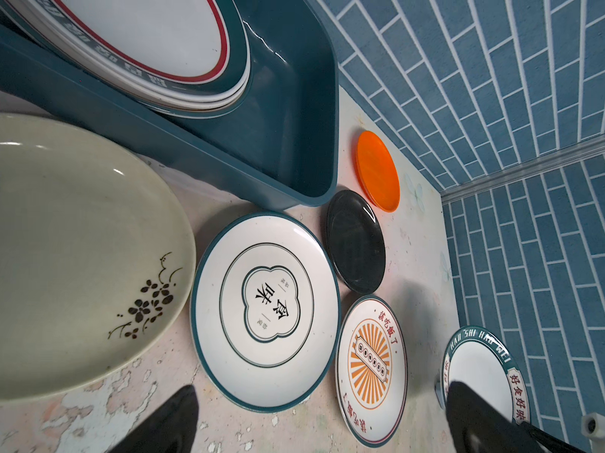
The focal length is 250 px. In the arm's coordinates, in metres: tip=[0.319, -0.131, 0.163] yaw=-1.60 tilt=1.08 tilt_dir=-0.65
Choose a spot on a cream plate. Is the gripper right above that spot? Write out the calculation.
Cream plate: pixel (82, 241)
Going straight down, the gripper lands at: (166, 370)
Error right in the picture: about -0.066 m
Error up in the picture: about 0.077 m
Picture right, in the arm's axes = (cos(yaw), sin(yaw)) = (cos(-1.60), sin(-1.60)) = (-0.029, -1.000)
Picture up, in the arm's axes = (-sin(yaw), cos(yaw)) = (1.000, -0.029)
Move = error right * picture right + error up * picture up = -0.066 * (-0.029, -1.000) + 0.077 * (1.000, -0.029) = (0.079, 0.064) m
Goal = tip + move = (0.319, -0.131) + (0.079, 0.064) = (0.398, -0.067) m
Length of the move = sqrt(0.079^2 + 0.064^2) = 0.102 m
Lined up (within 0.02 m)? 0.102 >= 0.02, so no
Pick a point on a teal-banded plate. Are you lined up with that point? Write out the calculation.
Teal-banded plate: pixel (266, 302)
Going straight down, the gripper lands at: (166, 370)
Error right in the picture: about 0.082 m
Error up in the picture: about 0.053 m
Picture right, in the arm's axes = (cos(yaw), sin(yaw)) = (cos(-1.60), sin(-1.60)) = (-0.029, -1.000)
Picture up, in the arm's axes = (-sin(yaw), cos(yaw)) = (1.000, -0.029)
Move = error right * picture right + error up * picture up = 0.082 * (-0.029, -1.000) + 0.053 * (1.000, -0.029) = (0.051, -0.084) m
Goal = tip + move = (0.319, -0.131) + (0.051, -0.084) = (0.370, -0.215) m
Length of the move = sqrt(0.051^2 + (-0.084)^2) = 0.098 m
Lined up (within 0.02 m)? 0.098 >= 0.02, so no
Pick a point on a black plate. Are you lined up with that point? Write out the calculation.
Black plate: pixel (354, 238)
Going straight down, the gripper lands at: (166, 370)
Error right in the picture: about 0.237 m
Error up in the picture: about 0.161 m
Picture right, in the arm's axes = (cos(yaw), sin(yaw)) = (cos(-1.60), sin(-1.60)) = (-0.029, -1.000)
Picture up, in the arm's axes = (-sin(yaw), cos(yaw)) = (1.000, -0.029)
Move = error right * picture right + error up * picture up = 0.237 * (-0.029, -1.000) + 0.161 * (1.000, -0.029) = (0.154, -0.242) m
Goal = tip + move = (0.319, -0.131) + (0.154, -0.242) = (0.473, -0.373) m
Length of the move = sqrt(0.154^2 + (-0.242)^2) = 0.287 m
Lined up (within 0.02 m)? 0.287 >= 0.02, so no
